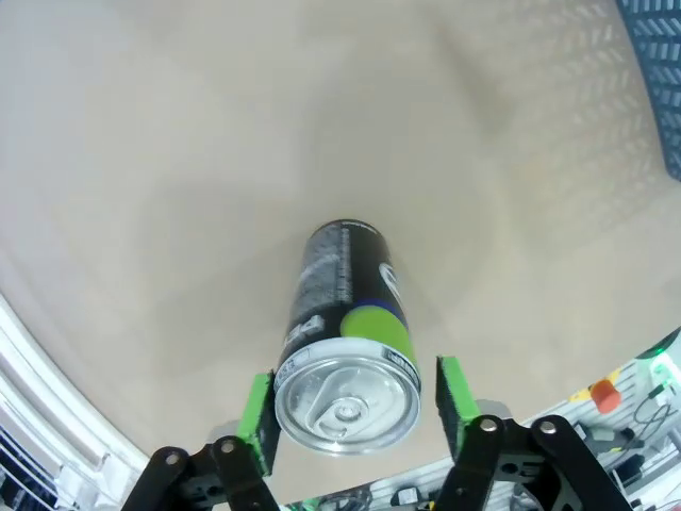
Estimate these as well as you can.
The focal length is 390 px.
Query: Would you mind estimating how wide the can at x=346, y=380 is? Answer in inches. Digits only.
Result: 1.7
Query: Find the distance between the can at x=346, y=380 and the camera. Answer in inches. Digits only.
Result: 4.7
